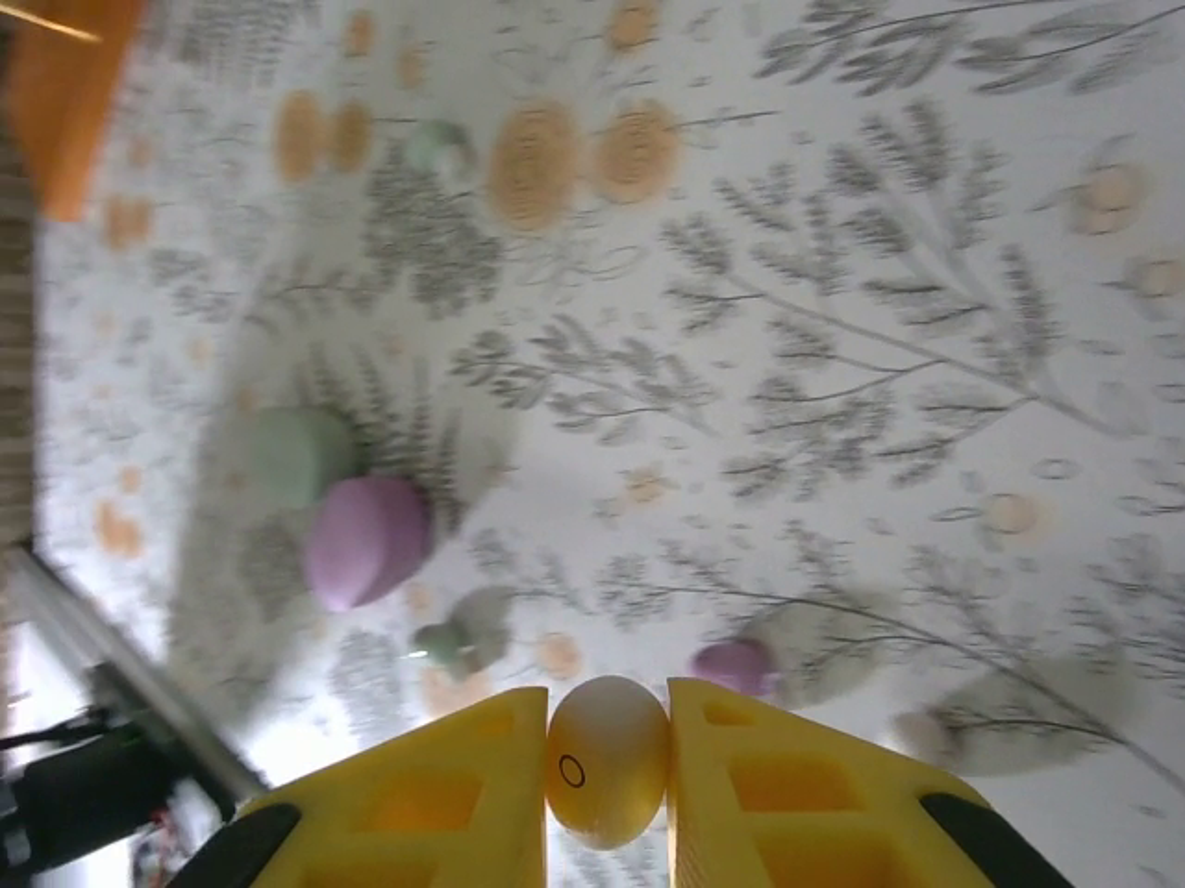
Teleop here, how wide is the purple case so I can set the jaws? 5 cm
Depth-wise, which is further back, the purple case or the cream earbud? the purple case
